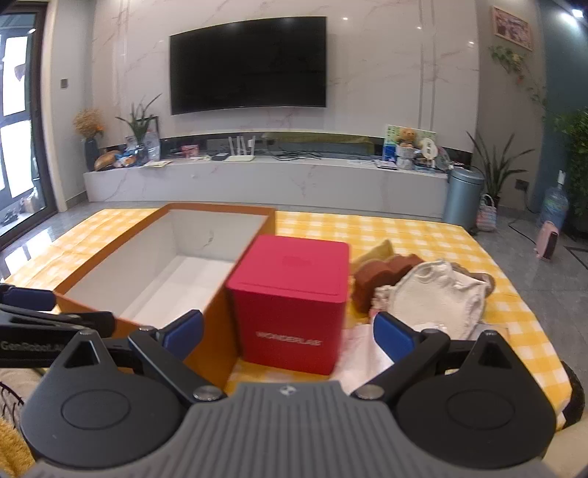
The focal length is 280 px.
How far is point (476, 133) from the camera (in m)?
1.53
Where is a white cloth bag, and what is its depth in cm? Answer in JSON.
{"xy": [437, 297], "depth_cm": 32.3}
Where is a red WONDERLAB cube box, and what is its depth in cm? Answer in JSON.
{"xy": [294, 294], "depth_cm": 23.9}
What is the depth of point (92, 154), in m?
1.89
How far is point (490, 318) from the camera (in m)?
0.33
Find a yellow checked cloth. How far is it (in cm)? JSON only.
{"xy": [422, 235], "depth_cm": 57.2}
